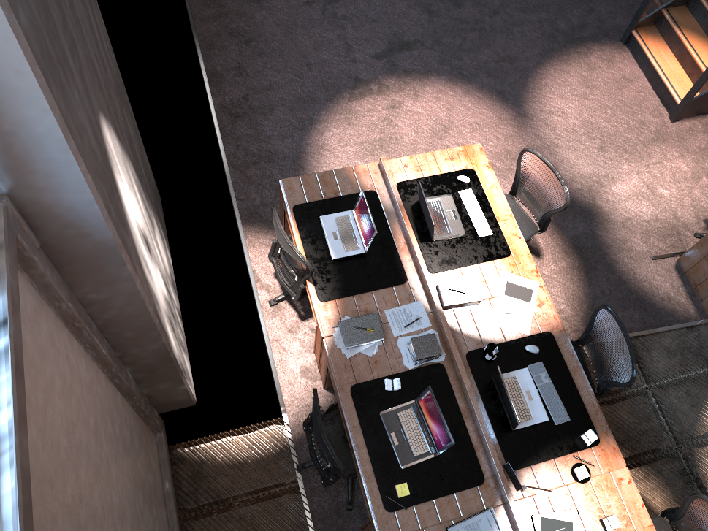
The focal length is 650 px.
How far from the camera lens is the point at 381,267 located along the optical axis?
4.83 meters

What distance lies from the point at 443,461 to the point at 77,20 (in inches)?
129

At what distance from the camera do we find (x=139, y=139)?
4767mm

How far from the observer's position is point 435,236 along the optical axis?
16.3 ft

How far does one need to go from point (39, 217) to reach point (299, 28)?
203 inches

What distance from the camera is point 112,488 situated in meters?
3.08

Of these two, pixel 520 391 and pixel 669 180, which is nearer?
pixel 520 391

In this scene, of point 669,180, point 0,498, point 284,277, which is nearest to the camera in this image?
point 0,498

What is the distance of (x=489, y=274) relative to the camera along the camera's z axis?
193 inches

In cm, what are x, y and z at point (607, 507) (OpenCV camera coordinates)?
(164, 156, 419)

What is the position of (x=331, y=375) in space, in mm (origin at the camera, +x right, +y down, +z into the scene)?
(-158, 772, 4537)

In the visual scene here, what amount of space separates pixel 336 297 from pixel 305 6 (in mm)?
3886

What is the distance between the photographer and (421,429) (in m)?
4.29

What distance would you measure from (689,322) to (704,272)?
45cm

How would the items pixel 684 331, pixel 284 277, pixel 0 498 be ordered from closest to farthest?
pixel 0 498
pixel 284 277
pixel 684 331

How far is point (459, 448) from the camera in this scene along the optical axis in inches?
168

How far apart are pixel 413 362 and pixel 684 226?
3.35 meters

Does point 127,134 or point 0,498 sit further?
point 127,134

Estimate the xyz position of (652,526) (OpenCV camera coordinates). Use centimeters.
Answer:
(191, 168, 415)

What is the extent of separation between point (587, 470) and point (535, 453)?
353 mm

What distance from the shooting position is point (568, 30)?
7253 mm

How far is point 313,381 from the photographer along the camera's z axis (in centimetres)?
515

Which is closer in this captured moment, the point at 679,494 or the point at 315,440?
the point at 315,440
